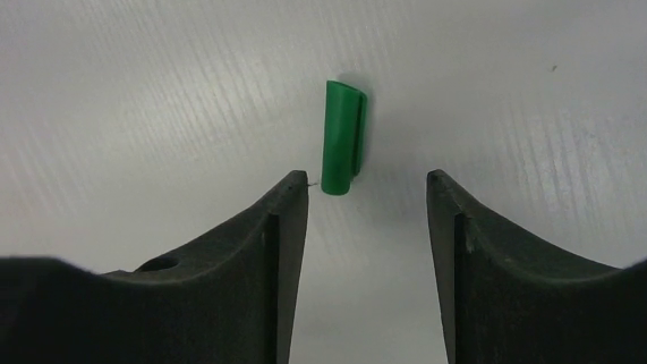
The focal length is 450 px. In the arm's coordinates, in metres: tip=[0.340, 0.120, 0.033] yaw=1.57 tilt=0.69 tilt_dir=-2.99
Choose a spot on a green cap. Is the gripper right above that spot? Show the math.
Green cap: at (346, 109)
Going straight down, the gripper lands at: (373, 163)
Error right in the picture ≈ -0.008 m
Error up in the picture ≈ 0.022 m
Picture right, in the arm's axes = (cos(yaw), sin(yaw)) = (cos(1.57), sin(1.57)) = (0.001, 1.000)
Picture up, in the arm's axes = (-sin(yaw), cos(yaw)) = (-1.000, 0.001)
Move = error right × picture right + error up × picture up = -0.008 × (0.001, 1.000) + 0.022 × (-1.000, 0.001) = (-0.022, -0.008) m
New position = tip + move = (0.340, 0.120) + (-0.022, -0.008) = (0.318, 0.112) m
Length of the move = √((-0.022)² + (-0.008)²) = 0.023 m
Lined up (within 0.02 m)? 0.023 ≥ 0.02, so no
